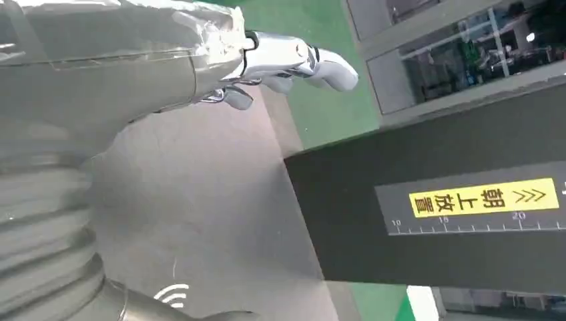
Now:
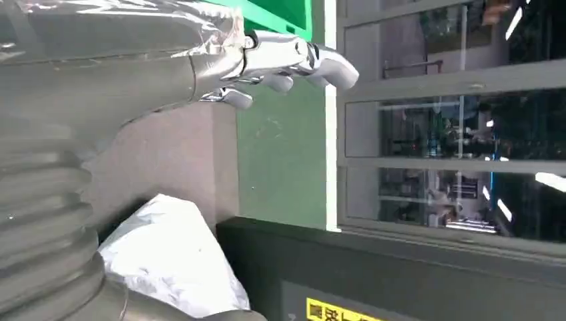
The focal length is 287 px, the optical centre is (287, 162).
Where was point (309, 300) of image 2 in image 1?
[413, 196]
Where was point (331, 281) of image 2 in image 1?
[433, 163]
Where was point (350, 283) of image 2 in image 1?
[458, 155]
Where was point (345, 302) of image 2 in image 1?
[457, 180]
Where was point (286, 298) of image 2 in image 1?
[384, 205]
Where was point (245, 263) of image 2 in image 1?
[328, 186]
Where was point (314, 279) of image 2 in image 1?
[412, 170]
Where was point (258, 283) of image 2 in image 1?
[348, 202]
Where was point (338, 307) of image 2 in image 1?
[451, 189]
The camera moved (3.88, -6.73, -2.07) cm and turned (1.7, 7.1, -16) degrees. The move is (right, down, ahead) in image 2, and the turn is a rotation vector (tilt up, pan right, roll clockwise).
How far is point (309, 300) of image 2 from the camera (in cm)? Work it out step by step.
Same point in image 1: (413, 196)
Lens distortion: small
With the camera's turn undone = (413, 196) rotated by (-1.7, -7.1, 16) degrees = (359, 230)
Shift in y = 230 − 300 = -70 px
Pixels from centre = 230 − 162 = 68 px
Depth = (focal length × move down − pixels from centre × move ahead) ÷ shift = (287 × (-6.73) − 68 × (-2.07)) ÷ (-70) = (-1931.51 − (-140.76)) ÷ (-70) = -1790.75 ÷ (-70) = 25.6 cm
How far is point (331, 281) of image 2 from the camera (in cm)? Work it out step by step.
Same point in image 1: (433, 163)
Lens distortion: small
With the camera's turn undone = (433, 163) rotated by (-1.7, -7.1, 16) degrees = (385, 205)
Shift in y = 205 − 281 = -76 px
Pixels from centre = 205 − 162 = 43 px
Depth = (focal length × move down − pixels from centre × move ahead) ÷ shift = (287 × (-6.73) − 43 × (-2.07)) ÷ (-76) = (-1931.51 − (-89.01)) ÷ (-76) = -1842.5 ÷ (-76) = 24.2 cm
